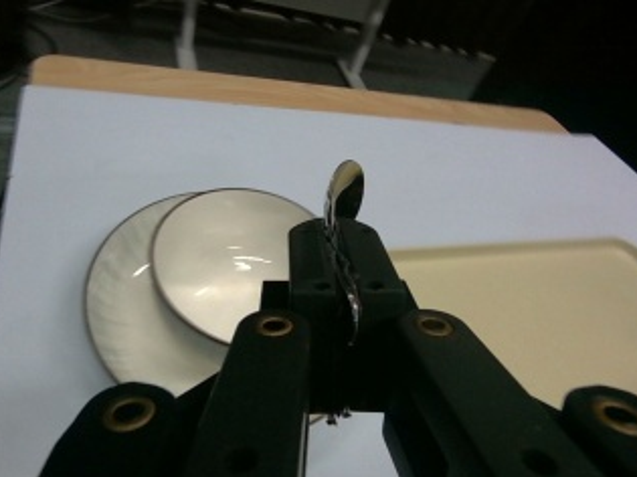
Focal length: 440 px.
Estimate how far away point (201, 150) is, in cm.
40.5
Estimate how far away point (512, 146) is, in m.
0.60
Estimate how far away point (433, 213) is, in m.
0.44
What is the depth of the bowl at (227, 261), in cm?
27.4
